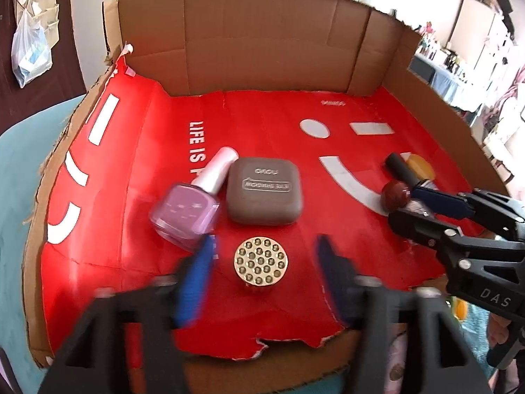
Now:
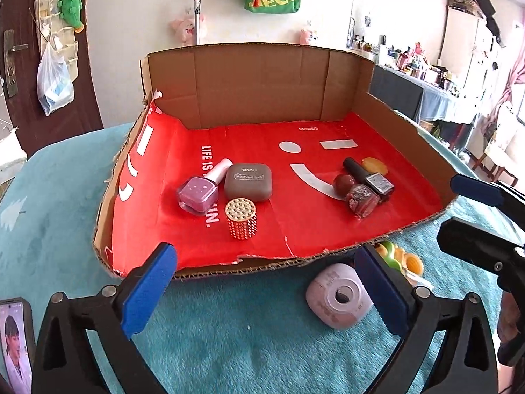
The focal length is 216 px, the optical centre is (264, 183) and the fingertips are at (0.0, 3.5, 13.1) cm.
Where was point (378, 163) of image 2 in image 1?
[423, 162]
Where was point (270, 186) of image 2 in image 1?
[300, 202]
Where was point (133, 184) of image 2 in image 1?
[80, 202]
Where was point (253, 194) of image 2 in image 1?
[274, 216]
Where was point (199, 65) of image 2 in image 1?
[190, 7]
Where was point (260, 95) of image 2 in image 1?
[274, 54]
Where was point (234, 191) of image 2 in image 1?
[243, 210]
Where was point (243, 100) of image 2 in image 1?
[251, 58]
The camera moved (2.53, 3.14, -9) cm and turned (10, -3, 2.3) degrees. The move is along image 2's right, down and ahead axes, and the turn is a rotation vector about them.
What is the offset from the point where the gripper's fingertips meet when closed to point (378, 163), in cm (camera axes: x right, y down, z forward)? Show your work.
Same point in image 1: (423, 162)
Lens distortion: too large to triangulate
Depth by eye ≈ 27.0 cm
Right of the camera ≈ 15.9 cm
Down from the camera ≈ -2.9 cm
Offset = (right, down, depth) - fingertips = (15.9, -2.9, 27.0) - (0.0, 3.5, 13.1) = (15.9, -6.4, 13.9) cm
If I closed now, would that point be between the fingertips? no
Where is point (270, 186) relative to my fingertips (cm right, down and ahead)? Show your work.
Same point in image 1: (300, 202)
Lens distortion: small
Without the rotation = (300, 202) rotated by (-10, 3, -2.3) degrees = (315, 240)
Shift in y = 240 - 186 = 54 px
Pixels from centre = 240 - 183 = 57 px
Depth = (focal length * move down - pixels from centre * move ahead) / shift = (216 * 3.14 - 57 * (-9)) / 54 = (678.24 - (-513)) / 54 = 1191.24 / 54 = 22.1 cm
Right of the camera = (x - centre x) * depth / focal length = (270 - 264) * 22.1 / 216 = 0.6 cm
Down from the camera = (y - centre y) * depth / focal length = (186 - 183) * 22.1 / 216 = 0.3 cm
Offset = (right, down, depth) - fingertips = (0.6, 0.3, 22.1) - (0.0, 3.5, 13.1) = (0.6, -3.2, 9.0) cm
If I closed now, would that point be between the fingertips? no
